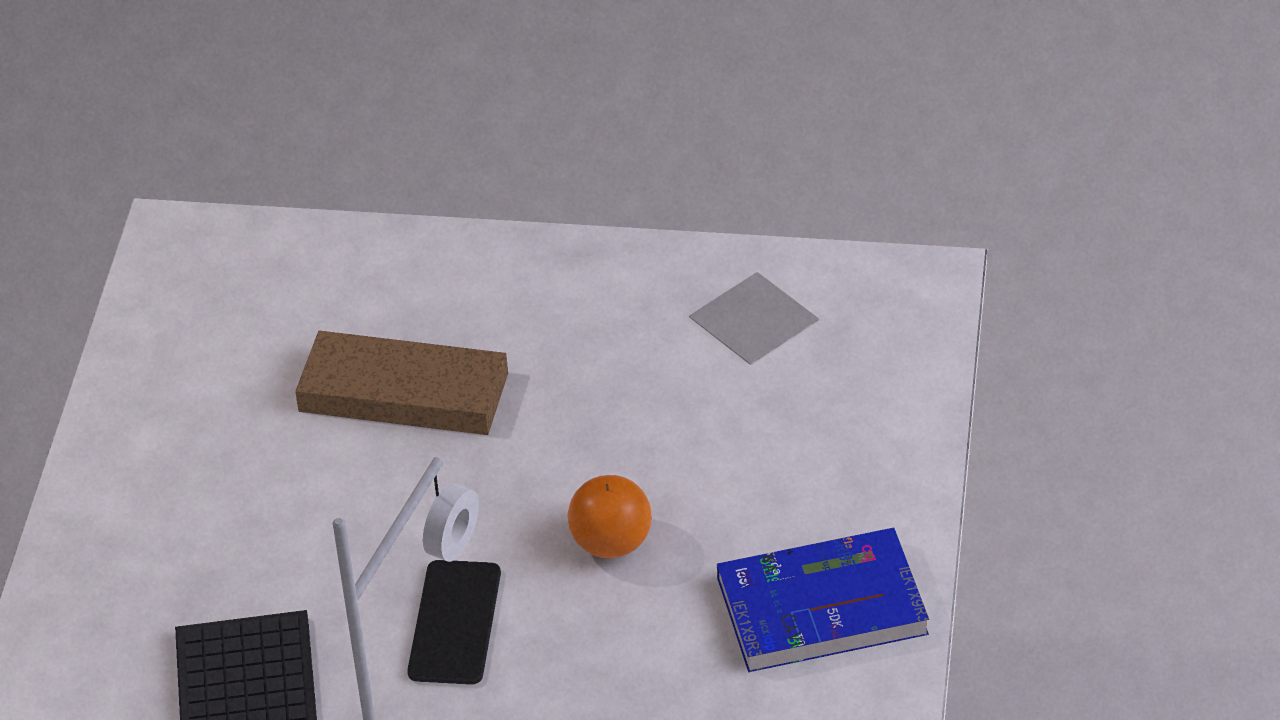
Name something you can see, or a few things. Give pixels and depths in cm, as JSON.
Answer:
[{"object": "box", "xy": [402, 382], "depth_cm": 373.5}, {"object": "book", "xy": [822, 599], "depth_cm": 351.5}]

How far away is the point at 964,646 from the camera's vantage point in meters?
4.689

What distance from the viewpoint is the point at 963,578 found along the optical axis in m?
4.770

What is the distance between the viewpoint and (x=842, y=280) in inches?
151.91

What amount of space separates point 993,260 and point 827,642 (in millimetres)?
1787

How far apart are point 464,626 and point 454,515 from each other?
0.387m

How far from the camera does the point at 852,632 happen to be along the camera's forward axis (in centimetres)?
348.4

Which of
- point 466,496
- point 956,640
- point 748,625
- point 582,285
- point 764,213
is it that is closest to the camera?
point 466,496

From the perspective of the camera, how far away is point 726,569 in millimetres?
3547

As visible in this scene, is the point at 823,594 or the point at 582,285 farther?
the point at 582,285

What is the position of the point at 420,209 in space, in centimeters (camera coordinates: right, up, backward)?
(-32.4, 22.2, -531.8)

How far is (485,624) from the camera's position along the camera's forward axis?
139.02 inches

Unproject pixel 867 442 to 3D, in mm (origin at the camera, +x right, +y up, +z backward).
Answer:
(233, -84, -3691)

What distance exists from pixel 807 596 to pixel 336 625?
46.4 centimetres

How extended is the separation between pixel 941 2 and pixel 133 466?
2230mm

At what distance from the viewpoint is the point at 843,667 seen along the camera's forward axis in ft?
11.431

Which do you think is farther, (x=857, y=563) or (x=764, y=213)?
(x=764, y=213)

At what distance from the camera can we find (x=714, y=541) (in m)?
3.605
